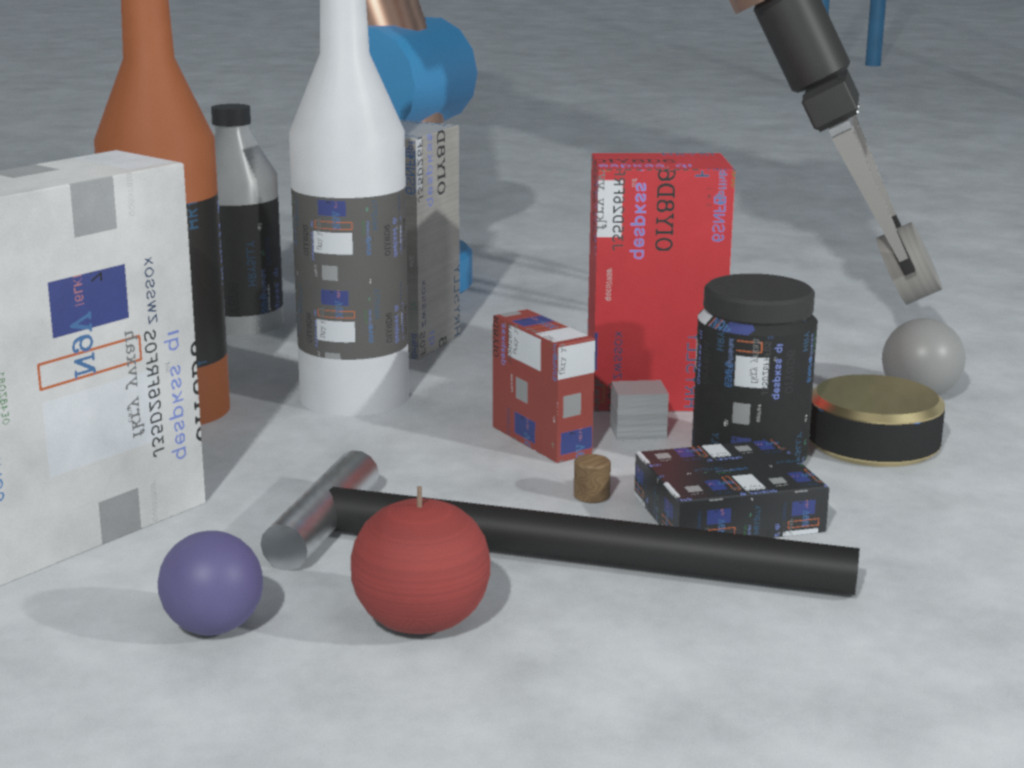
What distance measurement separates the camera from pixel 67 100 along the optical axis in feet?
7.590

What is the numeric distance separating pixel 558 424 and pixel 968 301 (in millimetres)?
519

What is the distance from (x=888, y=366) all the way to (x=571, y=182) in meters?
0.763

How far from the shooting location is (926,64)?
2.763m

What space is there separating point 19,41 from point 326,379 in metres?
2.243

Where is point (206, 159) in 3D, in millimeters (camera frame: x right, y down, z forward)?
(-195, -143, 977)

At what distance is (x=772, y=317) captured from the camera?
90.4cm

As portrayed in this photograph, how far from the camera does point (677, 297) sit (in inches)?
40.26

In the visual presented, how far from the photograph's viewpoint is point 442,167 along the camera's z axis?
1141 mm

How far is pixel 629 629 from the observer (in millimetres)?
757

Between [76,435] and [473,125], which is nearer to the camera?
[76,435]

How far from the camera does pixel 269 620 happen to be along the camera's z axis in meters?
0.764

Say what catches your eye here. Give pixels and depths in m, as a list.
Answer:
- box (732, 489): 0.851 m

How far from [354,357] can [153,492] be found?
0.203 metres

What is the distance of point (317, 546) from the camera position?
0.825 m

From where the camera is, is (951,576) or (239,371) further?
(239,371)

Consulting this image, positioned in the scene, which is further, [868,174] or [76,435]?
[868,174]

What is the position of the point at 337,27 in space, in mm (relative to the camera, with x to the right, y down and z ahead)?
(-111, -227, 976)
